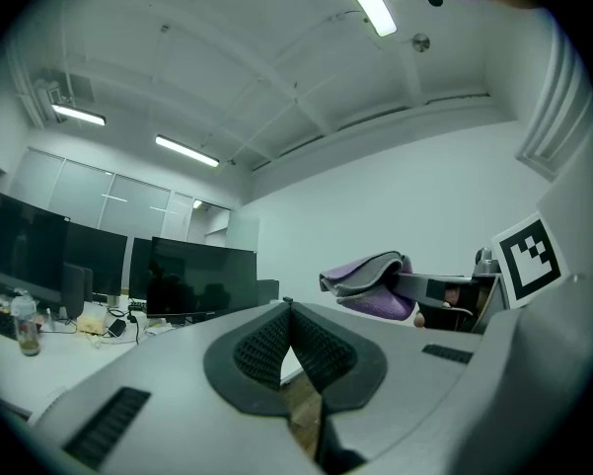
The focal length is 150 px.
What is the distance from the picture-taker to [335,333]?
68 millimetres

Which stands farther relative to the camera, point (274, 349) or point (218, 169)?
point (218, 169)

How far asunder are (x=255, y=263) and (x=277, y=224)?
181.5cm

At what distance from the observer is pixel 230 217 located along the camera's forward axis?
368.8cm

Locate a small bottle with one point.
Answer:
[28,334]

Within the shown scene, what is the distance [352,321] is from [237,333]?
0.206 feet

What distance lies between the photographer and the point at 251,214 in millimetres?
3428

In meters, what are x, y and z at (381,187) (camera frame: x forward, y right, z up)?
(1.728, 1.099, 0.640)

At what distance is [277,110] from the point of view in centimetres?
216.8

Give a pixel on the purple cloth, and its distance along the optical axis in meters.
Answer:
(366, 277), 0.175 meters

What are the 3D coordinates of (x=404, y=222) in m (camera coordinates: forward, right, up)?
(1.491, 1.219, 0.157)

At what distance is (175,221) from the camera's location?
262.1 centimetres

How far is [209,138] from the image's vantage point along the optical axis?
256.5cm

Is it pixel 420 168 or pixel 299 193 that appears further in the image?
pixel 299 193

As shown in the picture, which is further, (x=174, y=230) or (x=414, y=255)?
(x=174, y=230)

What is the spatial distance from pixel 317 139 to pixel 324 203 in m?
1.542

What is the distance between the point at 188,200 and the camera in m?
2.840

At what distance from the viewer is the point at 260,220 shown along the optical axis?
3.135 m

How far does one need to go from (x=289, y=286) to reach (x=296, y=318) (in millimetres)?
2309
